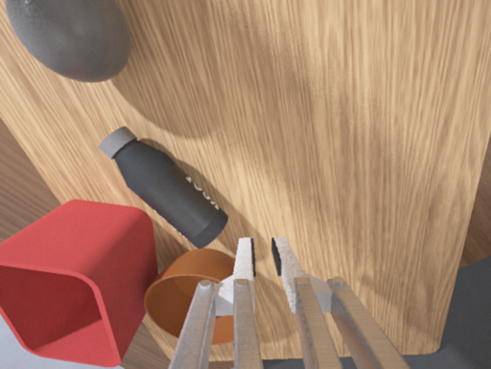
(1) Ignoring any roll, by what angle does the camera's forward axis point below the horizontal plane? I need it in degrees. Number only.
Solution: 63
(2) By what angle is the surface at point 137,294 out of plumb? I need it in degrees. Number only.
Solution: 0
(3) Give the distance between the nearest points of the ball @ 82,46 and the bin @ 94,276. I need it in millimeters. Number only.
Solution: 133
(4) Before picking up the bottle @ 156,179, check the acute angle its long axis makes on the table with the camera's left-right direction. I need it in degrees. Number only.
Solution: 50
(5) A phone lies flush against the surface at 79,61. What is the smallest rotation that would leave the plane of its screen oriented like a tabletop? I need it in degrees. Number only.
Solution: 48
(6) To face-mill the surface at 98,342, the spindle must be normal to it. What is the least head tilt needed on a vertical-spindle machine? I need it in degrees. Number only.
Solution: 90
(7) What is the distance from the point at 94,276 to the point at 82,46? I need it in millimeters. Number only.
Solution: 167
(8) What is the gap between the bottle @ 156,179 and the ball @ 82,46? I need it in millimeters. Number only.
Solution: 35
